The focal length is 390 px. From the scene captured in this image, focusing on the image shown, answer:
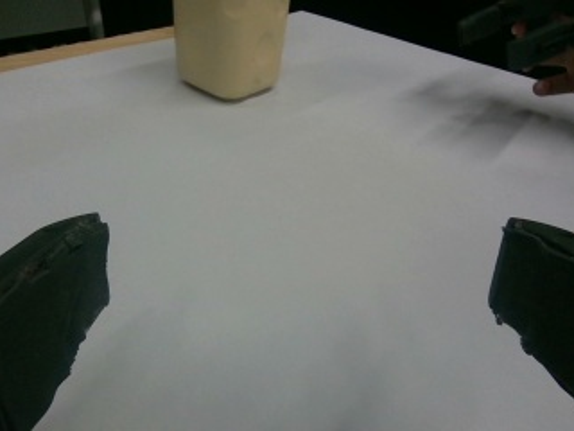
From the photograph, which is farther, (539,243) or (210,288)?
(210,288)

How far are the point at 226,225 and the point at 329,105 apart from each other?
0.206 metres

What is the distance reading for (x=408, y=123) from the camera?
37.8 cm

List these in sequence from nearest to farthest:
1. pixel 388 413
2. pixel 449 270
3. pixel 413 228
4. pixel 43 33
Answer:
pixel 388 413, pixel 449 270, pixel 413 228, pixel 43 33

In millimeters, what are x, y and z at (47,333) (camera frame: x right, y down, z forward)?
(-41, 20, 63)

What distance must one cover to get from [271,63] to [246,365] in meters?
0.289

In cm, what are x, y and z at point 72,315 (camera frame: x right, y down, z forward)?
(-4.1, 1.9, 7.1)

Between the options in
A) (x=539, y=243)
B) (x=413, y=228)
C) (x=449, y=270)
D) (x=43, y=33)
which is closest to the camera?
(x=539, y=243)

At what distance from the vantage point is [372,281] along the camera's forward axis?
215 millimetres

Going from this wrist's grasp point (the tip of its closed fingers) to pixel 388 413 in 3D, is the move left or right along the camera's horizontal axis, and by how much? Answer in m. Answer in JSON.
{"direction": "right", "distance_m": 0.038}

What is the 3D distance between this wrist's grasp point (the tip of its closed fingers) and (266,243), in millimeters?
114

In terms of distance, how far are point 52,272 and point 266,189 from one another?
204mm

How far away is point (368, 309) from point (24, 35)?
1830 mm

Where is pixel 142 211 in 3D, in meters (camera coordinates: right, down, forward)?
(-0.088, -0.003, 0.230)

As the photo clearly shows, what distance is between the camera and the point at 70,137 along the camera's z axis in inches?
11.01

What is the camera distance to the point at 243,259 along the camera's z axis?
0.213 metres

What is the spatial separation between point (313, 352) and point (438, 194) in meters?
0.168

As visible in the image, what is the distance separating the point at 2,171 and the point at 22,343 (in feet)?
0.776

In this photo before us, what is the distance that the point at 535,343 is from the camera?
81 millimetres

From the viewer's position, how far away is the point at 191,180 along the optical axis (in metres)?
0.261

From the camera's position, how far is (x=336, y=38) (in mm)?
567

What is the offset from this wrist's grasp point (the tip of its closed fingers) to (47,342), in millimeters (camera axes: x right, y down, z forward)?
(-44, 15, -50)

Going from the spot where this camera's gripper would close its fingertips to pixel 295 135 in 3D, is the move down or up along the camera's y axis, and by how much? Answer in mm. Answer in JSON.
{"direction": "up", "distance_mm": 74}

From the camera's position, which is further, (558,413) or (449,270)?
(449,270)

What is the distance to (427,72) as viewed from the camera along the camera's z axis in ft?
1.640

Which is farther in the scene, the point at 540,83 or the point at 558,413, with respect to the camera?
the point at 540,83

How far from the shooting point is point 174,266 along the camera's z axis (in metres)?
0.202
